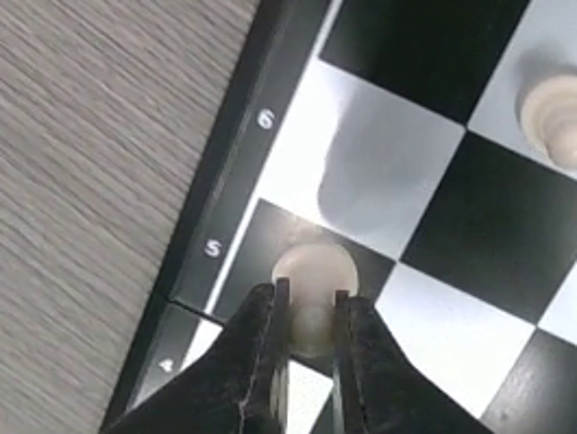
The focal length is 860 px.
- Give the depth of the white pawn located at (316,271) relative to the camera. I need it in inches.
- I'd say 6.0 inches.
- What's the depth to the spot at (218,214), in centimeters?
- Around 18.0 centimeters.
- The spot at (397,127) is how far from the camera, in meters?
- That's 0.164 meters.
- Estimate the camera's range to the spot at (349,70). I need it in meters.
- I'd estimate 0.161 meters.
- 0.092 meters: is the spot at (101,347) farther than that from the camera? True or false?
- True.
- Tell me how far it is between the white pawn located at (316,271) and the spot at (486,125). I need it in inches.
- 1.7 inches or so.
